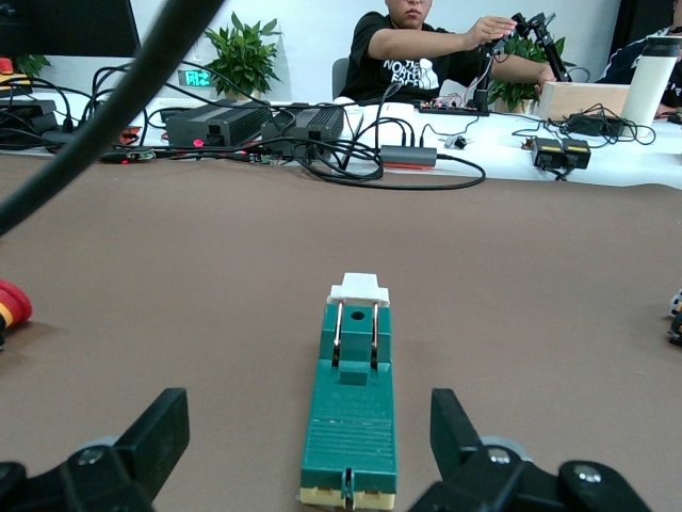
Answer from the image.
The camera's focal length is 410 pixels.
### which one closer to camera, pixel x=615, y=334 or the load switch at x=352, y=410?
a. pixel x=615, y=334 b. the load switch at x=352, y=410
b. the load switch at x=352, y=410

